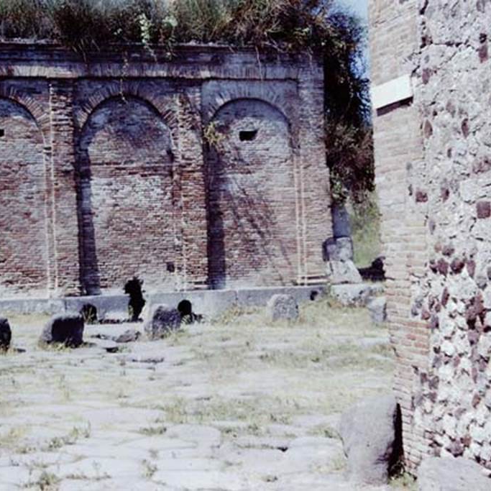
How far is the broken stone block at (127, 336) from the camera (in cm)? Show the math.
Edge pixels: (114, 339), (140, 334)
True span ≈ 40.6 cm
Span in pixels = sqrt((140 - 114)^2 + (339 - 334)^2) = 26 px
Focal length ≈ 840 px
Distance from the camera = focal length * true span / span in pixels = 840 * 40.6 / 26 = 1311.7 cm
